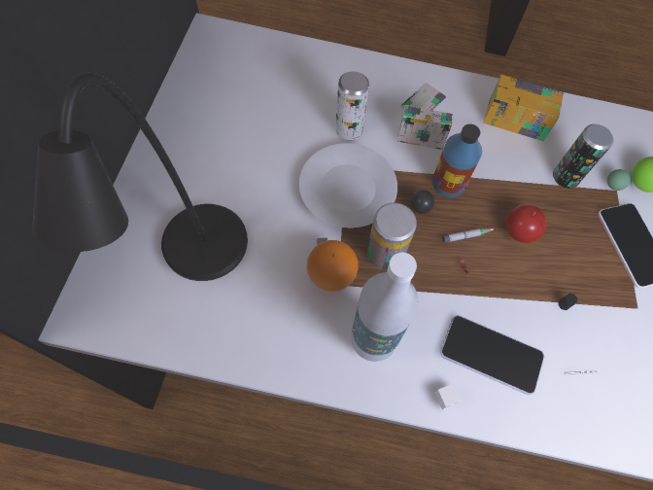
farther one between the phone at pixel (x=493, y=355) and the box at pixel (x=524, y=108): The box.
the marker at pixel (x=464, y=234) camera depth: 0.918 m.
camera depth of the surface at (x=182, y=392): 1.453 m.
the surface at (x=533, y=153) camera range: 1.012 m.
the surface at (x=370, y=169) z-depth: 0.977 m.
sensor-to-surface at (x=222, y=455) distance: 1.387 m.
sensor-to-surface at (x=548, y=131) distance: 0.997 m.
estimated 3D distance, the marker at pixel (x=464, y=234) to the phone at pixel (x=493, y=355): 0.213 m.
